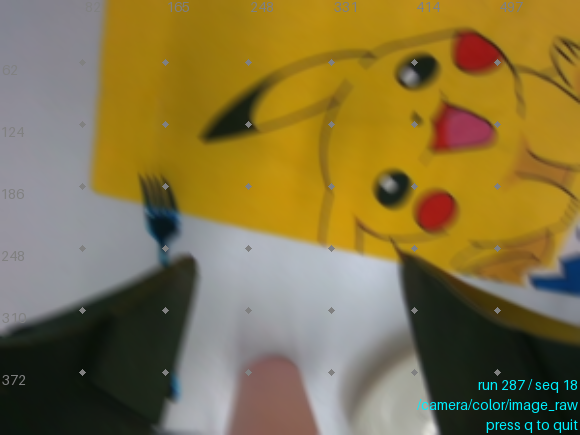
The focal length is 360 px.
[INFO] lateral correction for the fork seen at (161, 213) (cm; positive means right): -10.3
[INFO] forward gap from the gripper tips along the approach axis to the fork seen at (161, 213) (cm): 9.3
